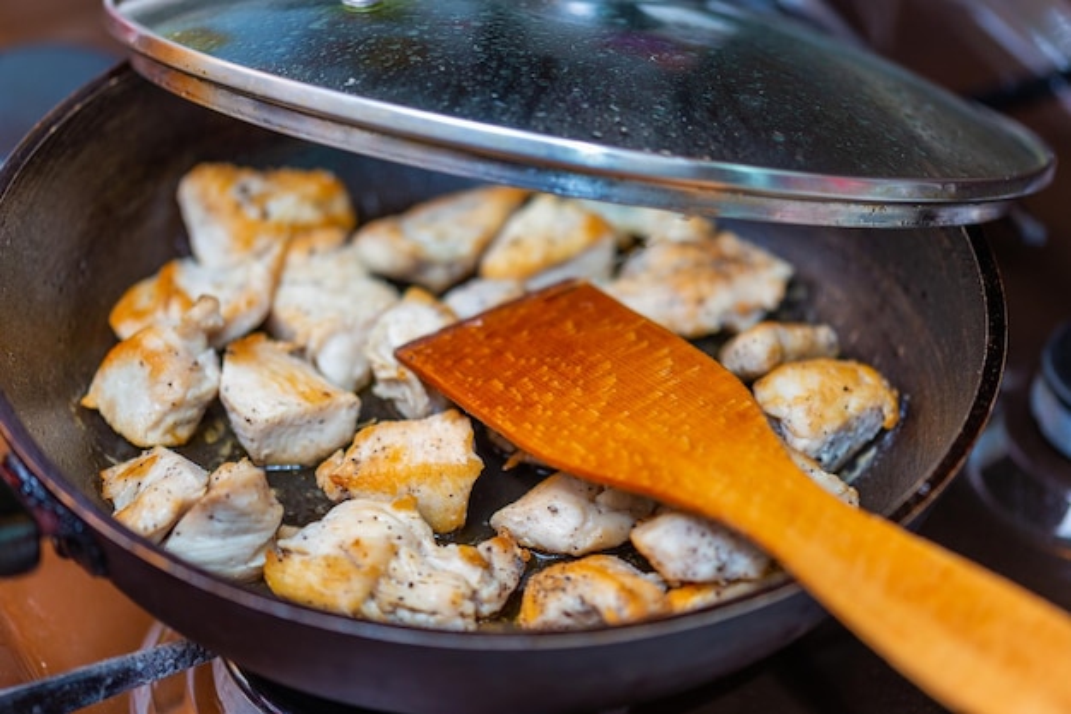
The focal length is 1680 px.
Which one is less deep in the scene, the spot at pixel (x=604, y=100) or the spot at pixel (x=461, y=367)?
spot at pixel (x=604, y=100)

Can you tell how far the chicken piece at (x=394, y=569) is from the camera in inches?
18

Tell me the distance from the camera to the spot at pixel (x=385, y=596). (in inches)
17

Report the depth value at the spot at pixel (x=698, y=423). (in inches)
18

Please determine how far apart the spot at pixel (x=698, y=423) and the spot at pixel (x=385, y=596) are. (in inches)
4

